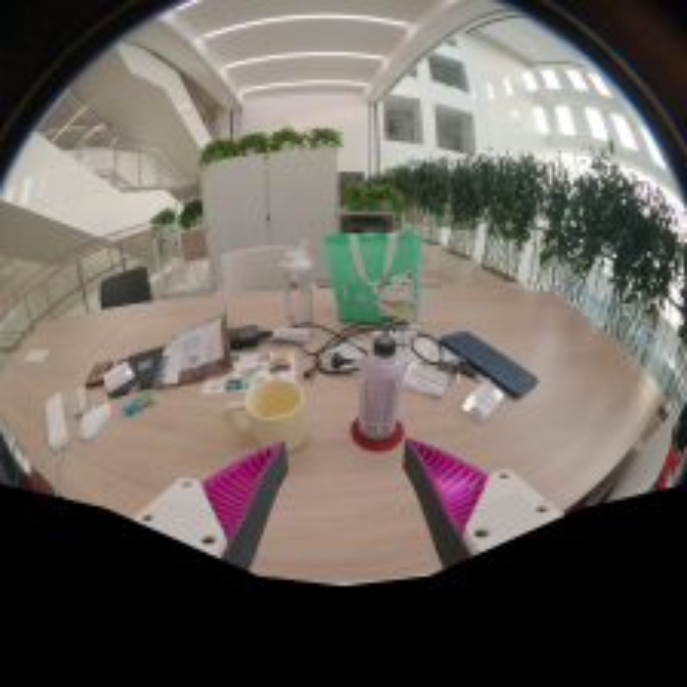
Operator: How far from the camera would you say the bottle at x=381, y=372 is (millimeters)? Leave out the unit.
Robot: 363
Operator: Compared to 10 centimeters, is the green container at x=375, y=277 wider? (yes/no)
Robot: Yes
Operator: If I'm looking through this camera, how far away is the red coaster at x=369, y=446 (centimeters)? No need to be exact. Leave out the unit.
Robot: 41
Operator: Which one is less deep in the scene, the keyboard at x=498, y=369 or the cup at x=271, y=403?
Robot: cup
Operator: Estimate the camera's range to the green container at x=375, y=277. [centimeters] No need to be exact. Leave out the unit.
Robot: 72
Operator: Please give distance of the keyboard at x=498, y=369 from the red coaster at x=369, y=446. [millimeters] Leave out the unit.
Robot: 382
